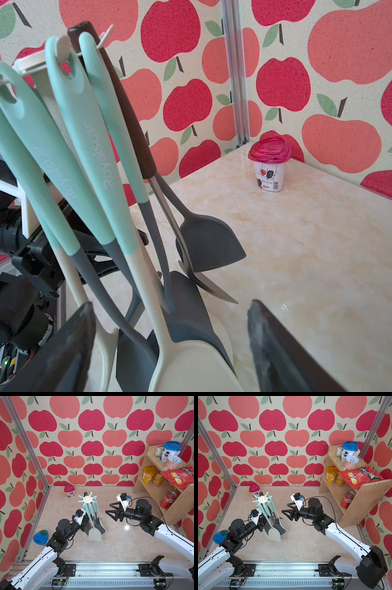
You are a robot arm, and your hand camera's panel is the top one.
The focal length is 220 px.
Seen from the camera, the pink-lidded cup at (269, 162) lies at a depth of 51 cm.
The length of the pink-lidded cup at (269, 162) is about 13 cm.
